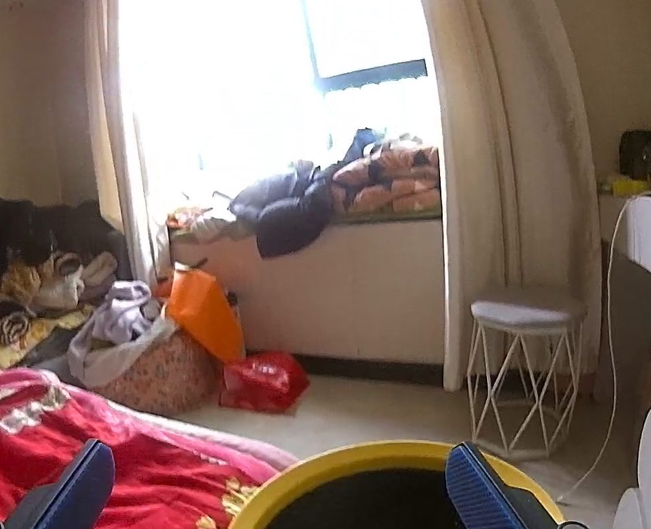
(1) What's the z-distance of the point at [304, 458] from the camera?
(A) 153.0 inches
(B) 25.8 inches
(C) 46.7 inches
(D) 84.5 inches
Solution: C
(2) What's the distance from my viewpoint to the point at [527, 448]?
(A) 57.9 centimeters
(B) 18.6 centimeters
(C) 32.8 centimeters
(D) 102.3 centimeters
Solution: D
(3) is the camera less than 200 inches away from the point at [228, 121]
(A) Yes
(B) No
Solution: A
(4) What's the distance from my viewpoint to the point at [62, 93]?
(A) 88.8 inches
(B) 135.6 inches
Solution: A
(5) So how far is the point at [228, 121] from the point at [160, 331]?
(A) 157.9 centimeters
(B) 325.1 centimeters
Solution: A
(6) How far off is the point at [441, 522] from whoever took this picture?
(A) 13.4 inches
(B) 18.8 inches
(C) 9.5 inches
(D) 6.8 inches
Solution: A
